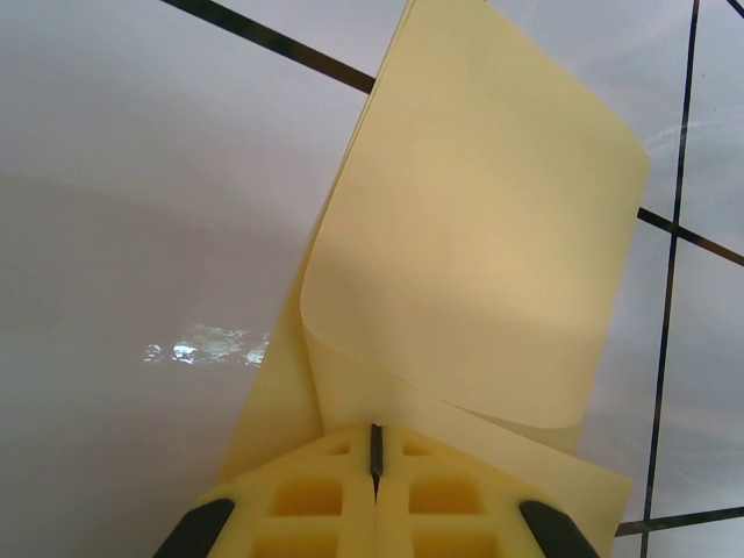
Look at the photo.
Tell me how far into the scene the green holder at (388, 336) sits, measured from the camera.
Not in this picture

to point at the sheet at (477, 233) how must the gripper move in left right and up down
2 centimetres right, 3 centimetres up

